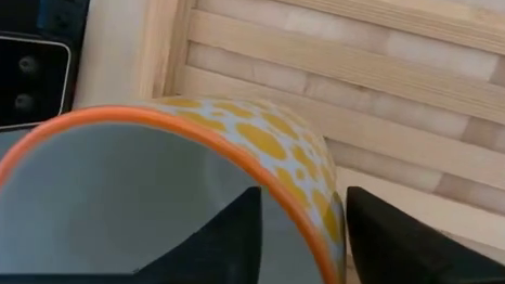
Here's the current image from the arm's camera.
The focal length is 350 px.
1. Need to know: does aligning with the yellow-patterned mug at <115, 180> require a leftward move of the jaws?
Yes
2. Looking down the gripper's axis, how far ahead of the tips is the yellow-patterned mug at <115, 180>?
0.011 m
